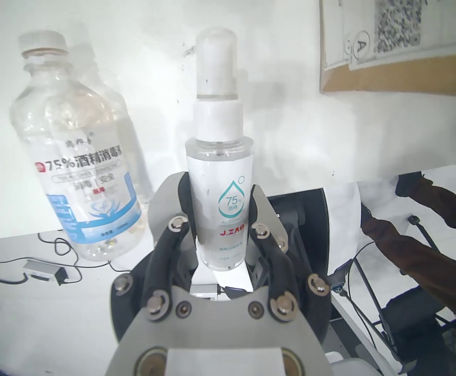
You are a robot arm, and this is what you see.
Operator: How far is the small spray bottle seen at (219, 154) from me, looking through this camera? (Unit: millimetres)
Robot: 92 millimetres
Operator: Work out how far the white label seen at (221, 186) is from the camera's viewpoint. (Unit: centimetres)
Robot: 10 centimetres
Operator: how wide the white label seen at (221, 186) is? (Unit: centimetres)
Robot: 4 centimetres
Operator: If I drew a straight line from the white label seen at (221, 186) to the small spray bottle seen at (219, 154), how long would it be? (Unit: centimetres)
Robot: 2 centimetres
